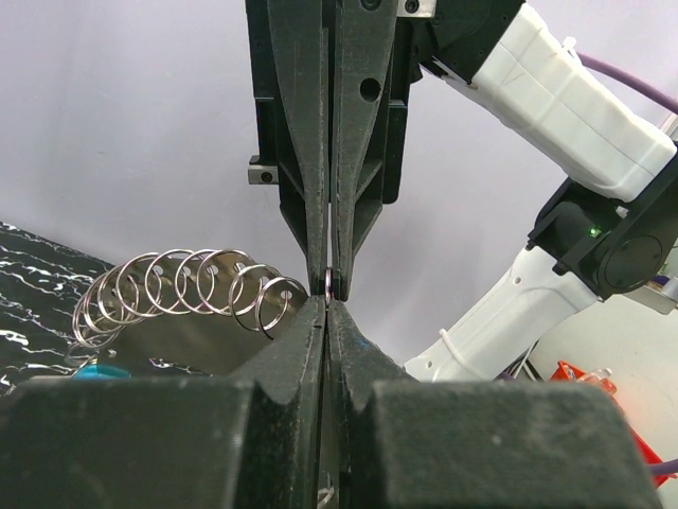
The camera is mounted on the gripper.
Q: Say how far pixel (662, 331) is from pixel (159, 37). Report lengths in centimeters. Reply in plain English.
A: The 3D distance between pixel (662, 331) and pixel (159, 37) comes to 272.8 centimeters.
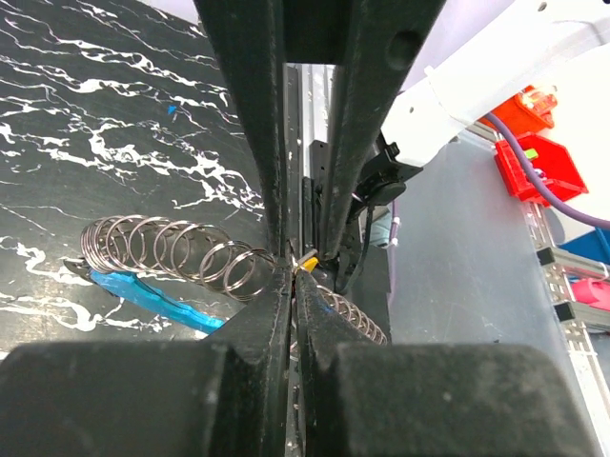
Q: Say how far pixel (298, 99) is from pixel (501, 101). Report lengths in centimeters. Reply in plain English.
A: The 3D distance between pixel (298, 99) and pixel (501, 101) comes to 33.5 centimeters.
